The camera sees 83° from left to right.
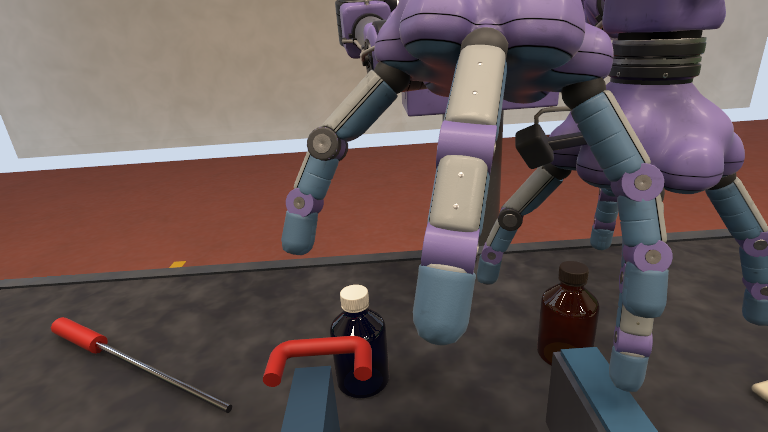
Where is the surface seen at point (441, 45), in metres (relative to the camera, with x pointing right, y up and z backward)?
(0.028, 0.084, -0.214)

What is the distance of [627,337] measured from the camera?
0.29 metres

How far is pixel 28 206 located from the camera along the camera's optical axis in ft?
13.50

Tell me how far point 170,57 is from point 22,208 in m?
2.64

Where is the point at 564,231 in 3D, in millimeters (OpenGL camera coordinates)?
(1204, -103, -2889)

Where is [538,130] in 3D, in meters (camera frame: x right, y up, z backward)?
(0.103, 0.057, -0.290)

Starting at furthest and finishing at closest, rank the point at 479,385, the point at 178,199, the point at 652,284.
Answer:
1. the point at 178,199
2. the point at 479,385
3. the point at 652,284

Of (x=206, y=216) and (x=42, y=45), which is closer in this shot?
(x=206, y=216)

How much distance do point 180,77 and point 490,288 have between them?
20.204ft

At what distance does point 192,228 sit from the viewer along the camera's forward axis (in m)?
3.35

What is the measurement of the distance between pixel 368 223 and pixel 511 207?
2842 mm

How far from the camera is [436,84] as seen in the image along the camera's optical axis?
292mm

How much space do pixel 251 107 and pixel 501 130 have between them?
548.5 centimetres

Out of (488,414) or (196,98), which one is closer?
(488,414)

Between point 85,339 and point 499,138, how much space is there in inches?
35.90

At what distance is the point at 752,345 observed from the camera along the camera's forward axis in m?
0.56

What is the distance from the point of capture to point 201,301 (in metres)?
0.73

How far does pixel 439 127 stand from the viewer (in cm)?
613.7

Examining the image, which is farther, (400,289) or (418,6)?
(400,289)

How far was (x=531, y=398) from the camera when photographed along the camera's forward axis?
0.50 meters

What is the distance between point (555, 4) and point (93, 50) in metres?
6.96

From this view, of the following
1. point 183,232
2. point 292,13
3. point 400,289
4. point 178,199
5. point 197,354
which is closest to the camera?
point 197,354

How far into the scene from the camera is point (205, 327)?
2.186ft
